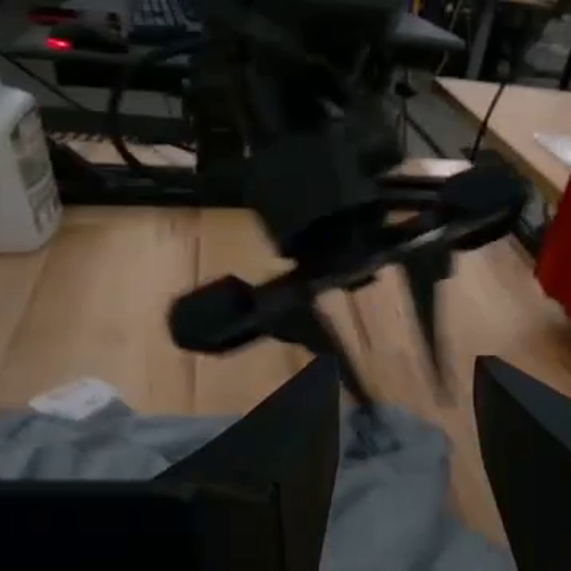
The three-part move needed to put the fingertips on the white tag seen at (x=76, y=398) is 196mm to the left, 130mm down and 192mm forward.
From the fingertips, the distance to the grey cloth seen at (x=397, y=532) comes to 193mm.
